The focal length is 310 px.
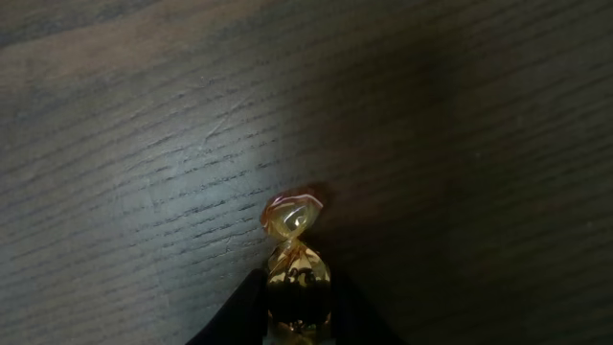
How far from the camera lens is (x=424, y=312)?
0.10 m

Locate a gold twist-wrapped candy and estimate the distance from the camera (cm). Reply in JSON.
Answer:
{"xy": [294, 251], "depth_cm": 8.9}

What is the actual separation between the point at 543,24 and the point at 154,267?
139mm

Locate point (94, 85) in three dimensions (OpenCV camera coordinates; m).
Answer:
(-0.064, -0.027, 0.094)

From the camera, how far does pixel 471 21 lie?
0.09 metres

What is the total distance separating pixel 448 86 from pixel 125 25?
9.8 centimetres

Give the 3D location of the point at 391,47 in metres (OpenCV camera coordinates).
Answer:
(0.026, -0.038, 0.093)

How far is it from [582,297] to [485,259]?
0.03 metres

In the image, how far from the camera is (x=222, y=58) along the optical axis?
0.09 metres

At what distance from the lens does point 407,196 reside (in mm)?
96

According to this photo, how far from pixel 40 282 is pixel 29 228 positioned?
0.69 inches

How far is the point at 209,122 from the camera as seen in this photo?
0.311 feet

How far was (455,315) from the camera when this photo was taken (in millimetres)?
99

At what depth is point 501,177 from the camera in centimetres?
9.5

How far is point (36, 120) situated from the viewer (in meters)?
0.10
